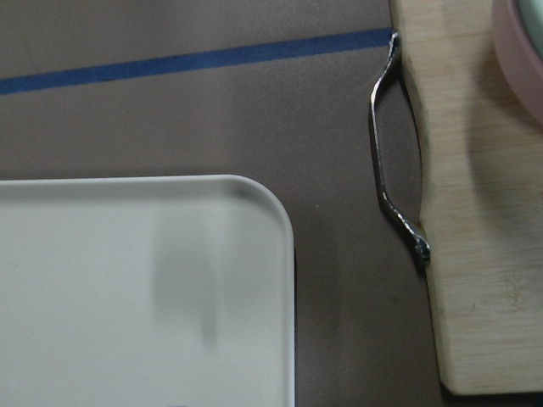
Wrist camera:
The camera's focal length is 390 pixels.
Prompt: Estimate the distance between the camera and point column 37, row 169. [centimetres]
Response: 23.0

Prompt: How far is point column 53, row 174 to point column 58, row 247? [centimetres]
Response: 4.3

Prompt: Tell me the distance from the camera to point column 22, row 19. [centimetres]
Response: 24.2

